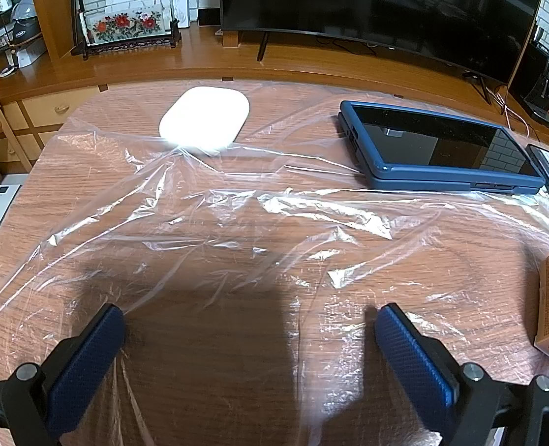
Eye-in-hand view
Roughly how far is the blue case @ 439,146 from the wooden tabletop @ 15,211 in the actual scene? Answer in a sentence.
The vector from the blue case @ 439,146 to the wooden tabletop @ 15,211 has a length of 0.257 m.
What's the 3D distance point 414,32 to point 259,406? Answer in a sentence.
The 3D distance between point 414,32 and point 259,406 comes to 1.203 m.
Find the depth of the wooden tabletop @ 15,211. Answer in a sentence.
The wooden tabletop @ 15,211 sits 0.131 m from the camera.
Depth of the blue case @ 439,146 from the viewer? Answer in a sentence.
The camera is separated from the blue case @ 439,146 by 0.159 m.
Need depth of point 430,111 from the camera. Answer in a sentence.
As far as I can tell, point 430,111 is 0.186 m from the camera.
